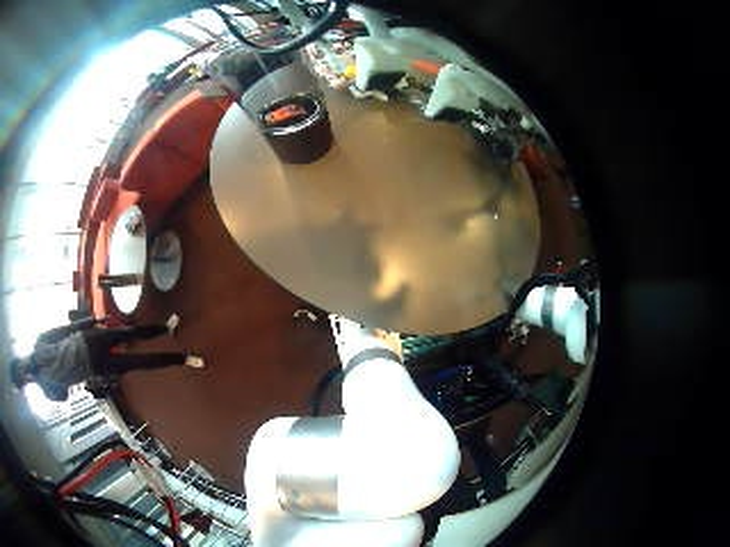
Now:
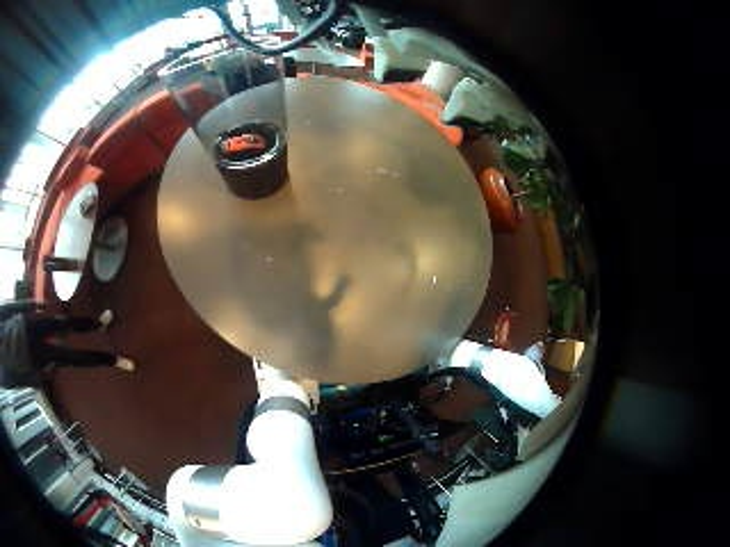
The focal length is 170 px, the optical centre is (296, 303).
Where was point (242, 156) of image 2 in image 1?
[289, 122]
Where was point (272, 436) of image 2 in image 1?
[372, 384]
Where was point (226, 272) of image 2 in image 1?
[296, 236]
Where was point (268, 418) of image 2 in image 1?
[361, 371]
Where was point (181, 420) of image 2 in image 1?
[252, 409]
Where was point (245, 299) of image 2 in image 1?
[319, 259]
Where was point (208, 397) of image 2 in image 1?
[279, 384]
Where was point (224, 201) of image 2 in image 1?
[279, 171]
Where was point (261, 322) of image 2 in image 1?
[339, 279]
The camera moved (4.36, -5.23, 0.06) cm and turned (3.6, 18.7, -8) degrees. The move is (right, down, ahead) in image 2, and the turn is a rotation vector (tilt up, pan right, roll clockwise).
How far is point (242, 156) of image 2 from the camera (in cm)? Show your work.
Same point in image 1: (289, 122)
Lens distortion: too large to triangulate
Estimated depth ≈ 18.7 cm
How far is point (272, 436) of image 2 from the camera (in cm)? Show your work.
Same point in image 1: (372, 384)
Lens distortion: too large to triangulate
Estimated depth ≈ 17.4 cm
